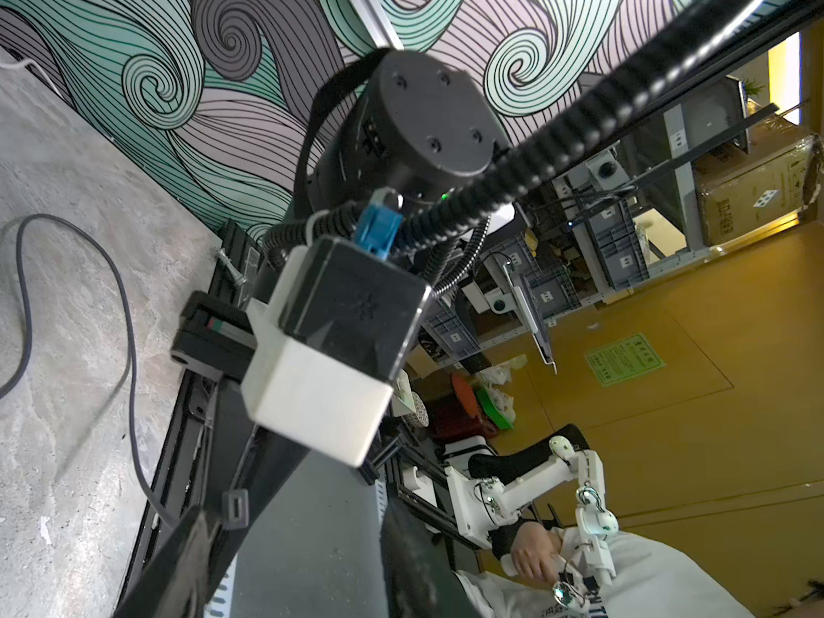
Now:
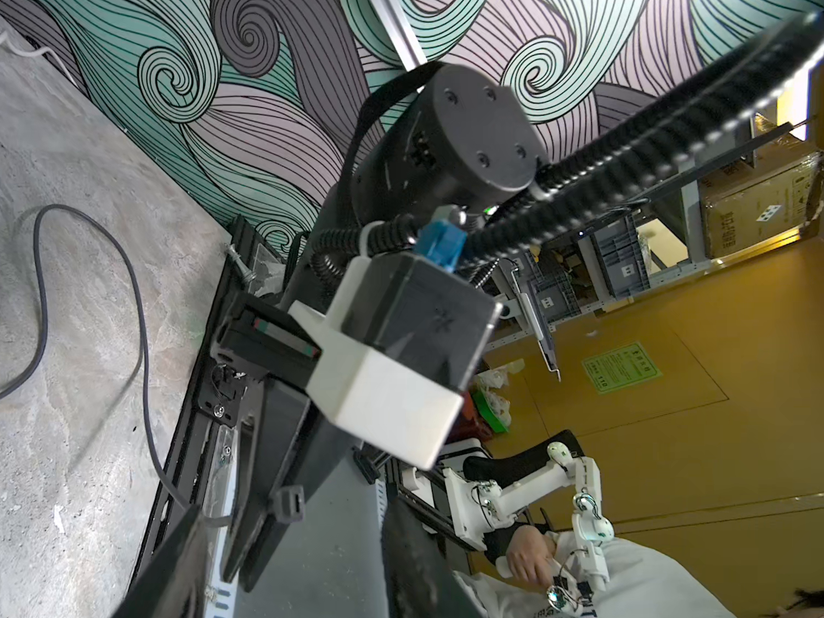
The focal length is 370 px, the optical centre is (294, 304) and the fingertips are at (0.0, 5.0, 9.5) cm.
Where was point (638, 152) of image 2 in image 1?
[568, 121]
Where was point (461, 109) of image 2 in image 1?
[410, 94]
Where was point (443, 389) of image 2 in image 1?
[371, 379]
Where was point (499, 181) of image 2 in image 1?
[451, 166]
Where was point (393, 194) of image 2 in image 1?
[349, 186]
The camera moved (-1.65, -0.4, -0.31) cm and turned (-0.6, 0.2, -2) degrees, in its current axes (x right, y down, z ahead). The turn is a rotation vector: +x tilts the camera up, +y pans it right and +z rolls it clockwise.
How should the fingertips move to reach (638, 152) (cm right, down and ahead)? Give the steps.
Match in image 1: (568, 121)
Lens distortion: small
With the camera's turn undone = (568, 121) rotated by (0.6, -0.2, 2) degrees = (574, 126)
Shift in x = 574 - 638 = -64 px
Pixels from centre = 574 - 294 = 280 px
Depth = (focal length · move right - pixels from centre · move ahead) / shift = (370 · (-1.65) - 280 · (-0.31)) / (-64) = (-610.5 - (-86.8)) / (-64) = -523.7 / (-64) = 8.2 cm
Right of the camera ≈ 7.6 cm
Down from the camera ≈ -3.2 cm
Offset = (right, down, depth) - fingertips = (7.6, -3.2, 8.2) - (0.0, 5.0, 9.5) = (7.6, -8.2, -1.3) cm
Between the fingers? no
